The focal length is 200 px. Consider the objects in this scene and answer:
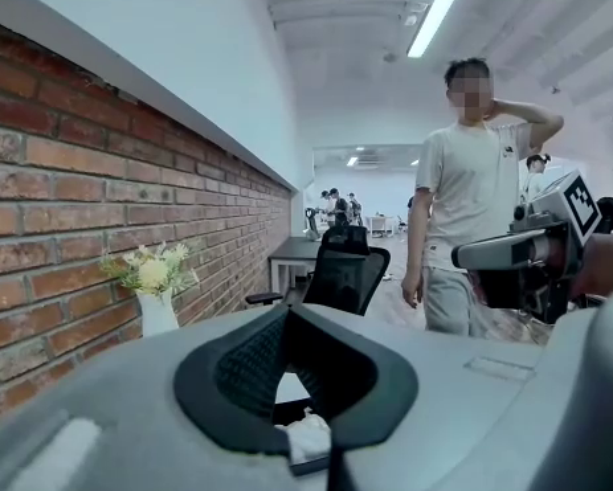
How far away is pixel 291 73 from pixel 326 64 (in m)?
0.496

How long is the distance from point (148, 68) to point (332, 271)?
1.306 m

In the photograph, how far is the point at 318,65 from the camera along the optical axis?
2045 mm

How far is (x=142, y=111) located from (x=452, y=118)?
3947 millimetres

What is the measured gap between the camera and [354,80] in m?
2.452

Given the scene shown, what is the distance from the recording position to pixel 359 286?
119.4 centimetres

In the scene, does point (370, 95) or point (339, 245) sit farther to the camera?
point (370, 95)

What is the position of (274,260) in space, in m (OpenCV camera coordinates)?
(-0.270, 0.128, 1.708)

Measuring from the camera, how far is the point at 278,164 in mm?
1415

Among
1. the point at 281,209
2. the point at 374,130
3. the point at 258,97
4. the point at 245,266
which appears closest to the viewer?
the point at 258,97

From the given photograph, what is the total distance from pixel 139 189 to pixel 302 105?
3021mm

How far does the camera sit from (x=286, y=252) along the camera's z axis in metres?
1.864

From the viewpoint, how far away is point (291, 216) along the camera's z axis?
9.601 feet

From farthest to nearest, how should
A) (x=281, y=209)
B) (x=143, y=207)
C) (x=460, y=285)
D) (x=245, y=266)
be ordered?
(x=281, y=209) → (x=245, y=266) → (x=460, y=285) → (x=143, y=207)

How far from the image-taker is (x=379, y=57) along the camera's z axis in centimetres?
169.0

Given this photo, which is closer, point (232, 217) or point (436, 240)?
point (436, 240)

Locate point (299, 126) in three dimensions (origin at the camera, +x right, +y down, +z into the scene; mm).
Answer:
(-70, -1814, 2704)

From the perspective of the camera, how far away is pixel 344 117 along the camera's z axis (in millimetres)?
2627

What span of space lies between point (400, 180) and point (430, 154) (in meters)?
4.695

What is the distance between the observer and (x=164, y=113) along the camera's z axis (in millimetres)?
386

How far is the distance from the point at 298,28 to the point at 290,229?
246.1 cm

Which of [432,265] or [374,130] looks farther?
[374,130]

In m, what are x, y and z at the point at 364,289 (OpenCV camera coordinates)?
(0.339, 0.258, 1.169)
